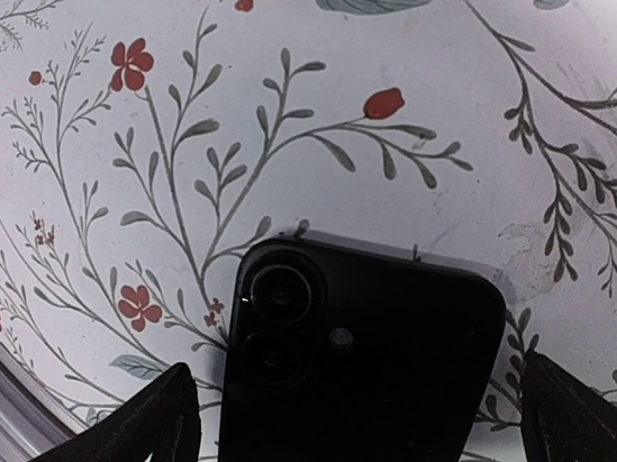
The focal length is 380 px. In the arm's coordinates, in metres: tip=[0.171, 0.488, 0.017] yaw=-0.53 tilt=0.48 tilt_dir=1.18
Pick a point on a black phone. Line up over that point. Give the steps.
Black phone: pixel (364, 356)
Where the gripper would land: (359, 386)
Gap right in the picture ≈ 0.002 m
Gap up in the picture ≈ 0.009 m
Picture right, in the arm's axes = (cos(yaw), sin(yaw)) = (cos(-0.53), sin(-0.53)) = (0.863, -0.506)
Picture up, in the arm's axes = (-sin(yaw), cos(yaw)) = (0.506, 0.863)
Move = gap right · picture right + gap up · picture up = 0.002 · (0.863, -0.506) + 0.009 · (0.506, 0.863) = (0.006, 0.007) m
Target = tip + move = (0.171, 0.488) + (0.006, 0.007) = (0.177, 0.495) m
Distance to move = √(0.006² + 0.007²) = 0.009 m
Lined up before moving (within 0.02 m)? 0.009 < 0.02, so yes
